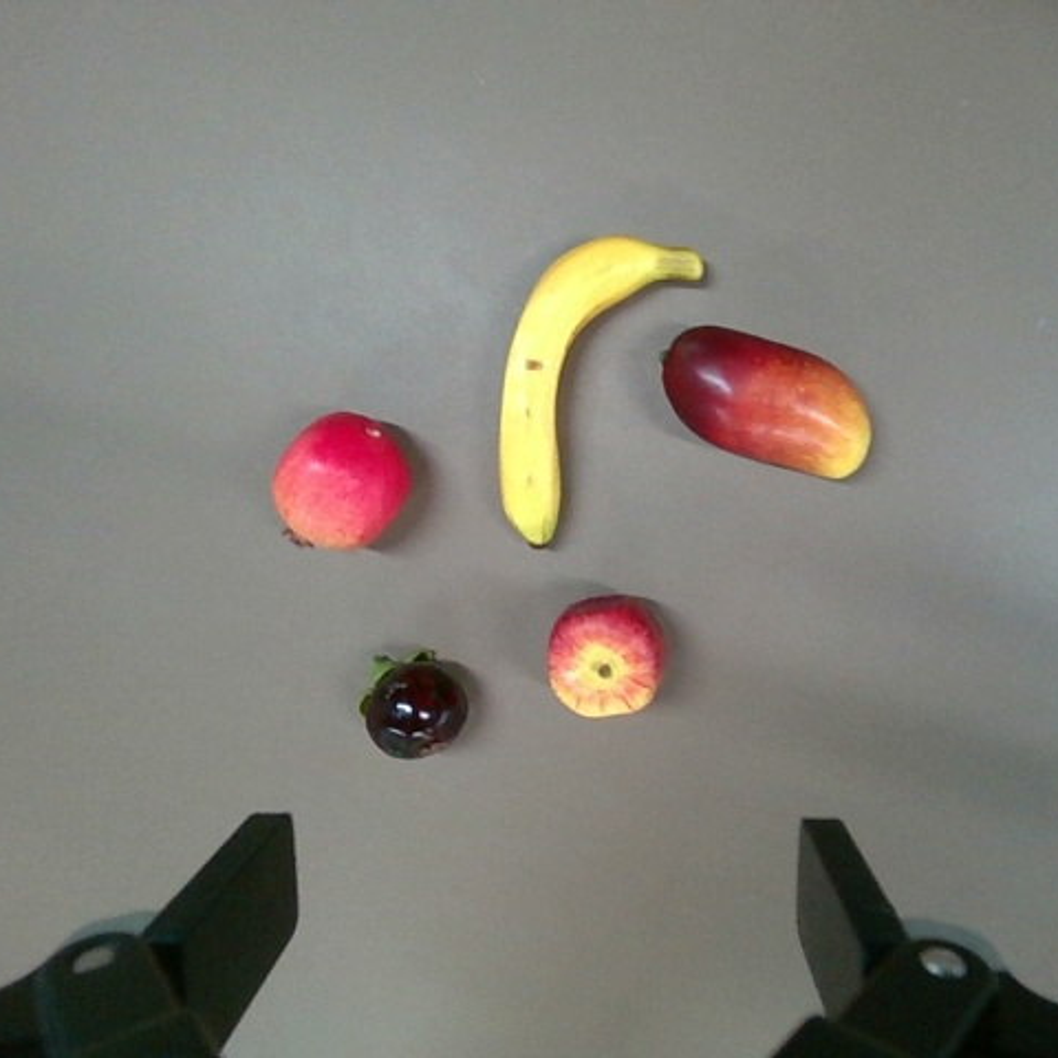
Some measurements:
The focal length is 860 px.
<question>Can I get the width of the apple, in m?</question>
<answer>About 0.066m.</answer>
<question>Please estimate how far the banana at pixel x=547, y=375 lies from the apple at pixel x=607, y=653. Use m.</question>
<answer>Close to 0.158m.</answer>
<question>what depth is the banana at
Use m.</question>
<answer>The depth is 0.481m.</answer>
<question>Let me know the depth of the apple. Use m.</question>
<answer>Roughly 0.470m.</answer>
